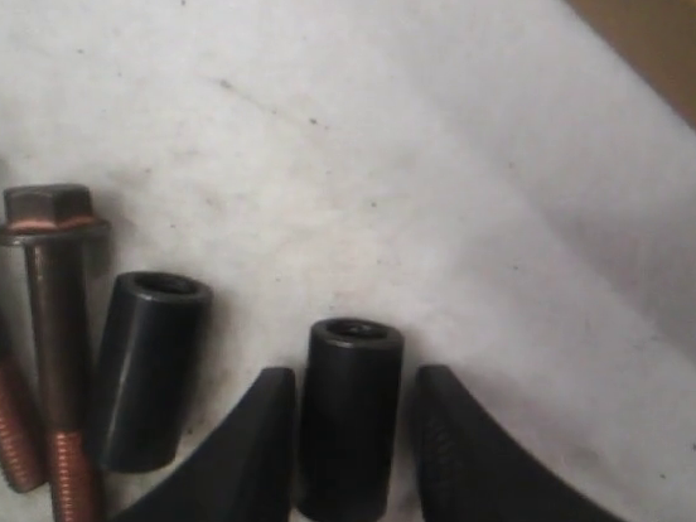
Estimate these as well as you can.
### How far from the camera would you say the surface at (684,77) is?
94 millimetres

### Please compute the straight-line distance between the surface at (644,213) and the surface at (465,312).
37 millimetres

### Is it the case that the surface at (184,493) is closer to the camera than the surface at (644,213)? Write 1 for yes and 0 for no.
1

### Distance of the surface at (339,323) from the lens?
119 millimetres

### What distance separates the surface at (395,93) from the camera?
115 millimetres

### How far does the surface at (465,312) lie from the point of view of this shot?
120 millimetres

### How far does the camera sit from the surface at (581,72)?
111 millimetres

